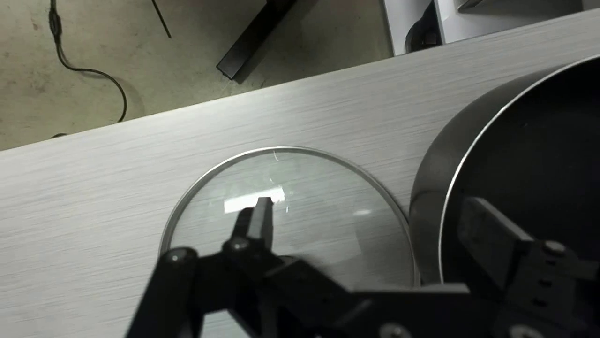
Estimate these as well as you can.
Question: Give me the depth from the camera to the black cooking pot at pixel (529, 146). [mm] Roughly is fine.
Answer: 282 mm.

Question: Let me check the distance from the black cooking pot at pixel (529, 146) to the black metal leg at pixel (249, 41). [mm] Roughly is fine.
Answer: 990 mm.

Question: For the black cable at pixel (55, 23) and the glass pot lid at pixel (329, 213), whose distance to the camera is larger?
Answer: The black cable.

